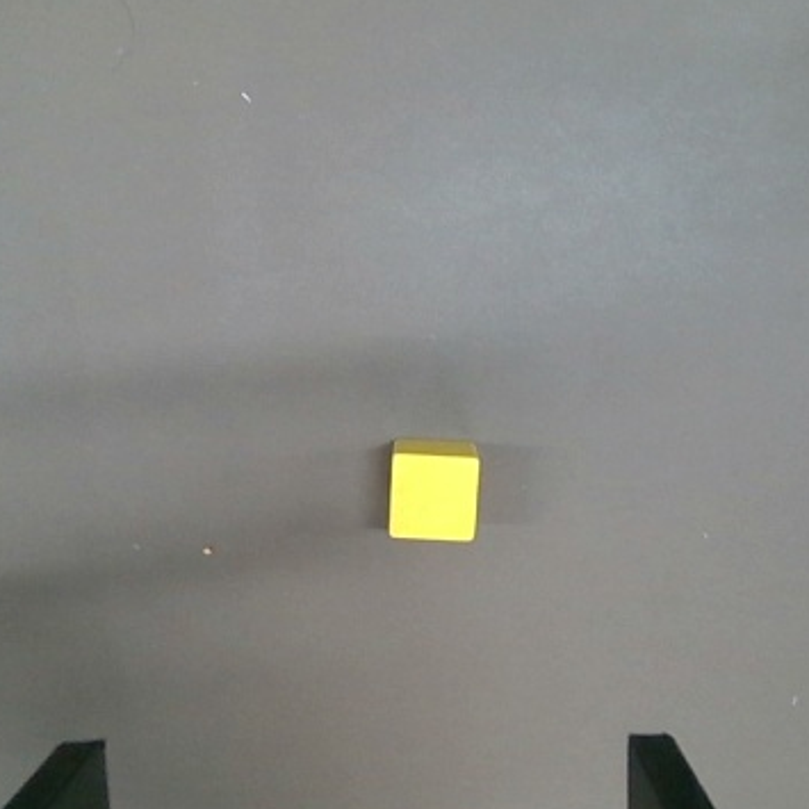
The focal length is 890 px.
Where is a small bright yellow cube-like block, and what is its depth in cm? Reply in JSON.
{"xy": [434, 472], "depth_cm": 49.5}
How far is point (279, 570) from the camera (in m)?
0.555
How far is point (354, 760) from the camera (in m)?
0.576
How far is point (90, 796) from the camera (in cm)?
14.1
